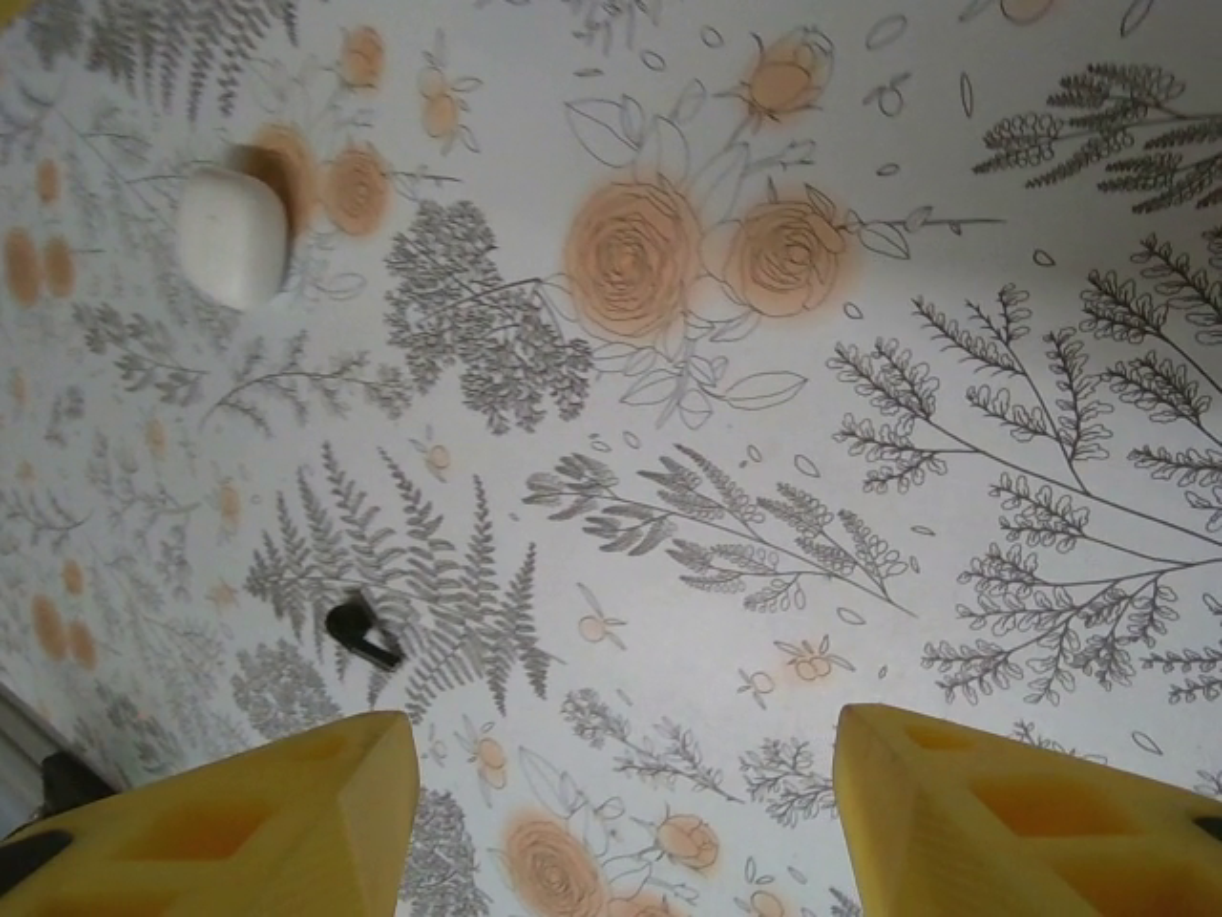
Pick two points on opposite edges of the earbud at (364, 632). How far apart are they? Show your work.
True size ≈ 3.2 cm
Endpoints: (338, 606), (399, 667)
Size in pixels = √((399 − 338)² + (667 − 606)²) = 86 px
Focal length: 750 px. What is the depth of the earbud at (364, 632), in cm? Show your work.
Distance = focal length × true size ÷ size in pixels = 750 × 3.2 ÷ 86 = 27.9 cm
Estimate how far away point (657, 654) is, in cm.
20.6
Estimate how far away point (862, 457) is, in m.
0.169
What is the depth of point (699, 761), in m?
0.204
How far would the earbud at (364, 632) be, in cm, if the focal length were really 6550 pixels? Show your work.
Distance = focal length × true size ÷ size in pixels = 6550 × 3.2 ÷ 86 = 243.7 cm
